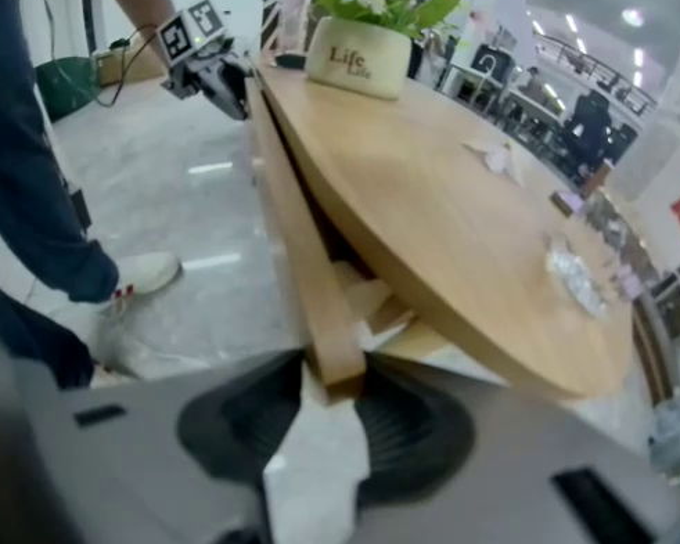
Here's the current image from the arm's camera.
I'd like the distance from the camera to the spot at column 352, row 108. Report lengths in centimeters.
15.6 centimeters

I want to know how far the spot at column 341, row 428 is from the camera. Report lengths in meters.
0.416 meters

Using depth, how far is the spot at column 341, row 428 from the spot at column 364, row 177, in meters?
0.511 meters

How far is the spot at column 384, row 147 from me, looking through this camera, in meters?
0.119 meters

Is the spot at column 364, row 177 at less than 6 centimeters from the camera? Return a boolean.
False

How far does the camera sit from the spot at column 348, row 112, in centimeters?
14.6 centimeters

